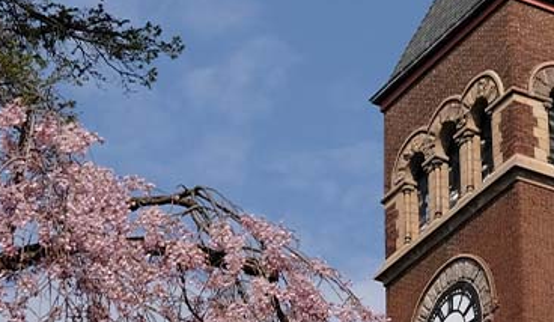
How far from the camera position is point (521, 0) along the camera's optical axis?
30477mm

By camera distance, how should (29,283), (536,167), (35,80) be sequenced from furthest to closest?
(536,167), (35,80), (29,283)

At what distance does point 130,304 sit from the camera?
7934 millimetres

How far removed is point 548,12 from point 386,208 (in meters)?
4.52

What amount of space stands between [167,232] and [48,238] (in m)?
0.71

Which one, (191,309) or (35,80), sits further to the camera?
(35,80)

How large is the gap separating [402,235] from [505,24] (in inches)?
159

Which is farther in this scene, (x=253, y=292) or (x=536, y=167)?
(x=536, y=167)

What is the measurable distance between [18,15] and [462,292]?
16.9 metres

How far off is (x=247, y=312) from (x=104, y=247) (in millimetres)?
827

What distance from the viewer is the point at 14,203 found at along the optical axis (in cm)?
789

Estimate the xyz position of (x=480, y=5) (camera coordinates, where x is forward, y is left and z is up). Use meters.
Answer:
(30.95, -3.55, 2.71)

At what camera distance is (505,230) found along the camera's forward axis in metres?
28.0

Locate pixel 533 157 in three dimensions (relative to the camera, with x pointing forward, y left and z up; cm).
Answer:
(2860, -413, 6)

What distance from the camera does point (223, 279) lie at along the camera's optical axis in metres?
8.30

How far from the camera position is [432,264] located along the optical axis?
29765mm

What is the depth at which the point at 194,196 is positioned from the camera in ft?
28.2

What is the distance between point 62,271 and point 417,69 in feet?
81.9

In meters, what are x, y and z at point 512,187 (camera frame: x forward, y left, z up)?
(28.30, -3.75, -0.42)

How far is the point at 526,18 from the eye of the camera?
30322mm

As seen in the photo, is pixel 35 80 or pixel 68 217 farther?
pixel 35 80

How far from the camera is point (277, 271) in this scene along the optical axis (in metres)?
8.55

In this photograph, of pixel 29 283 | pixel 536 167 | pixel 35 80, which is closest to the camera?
pixel 29 283
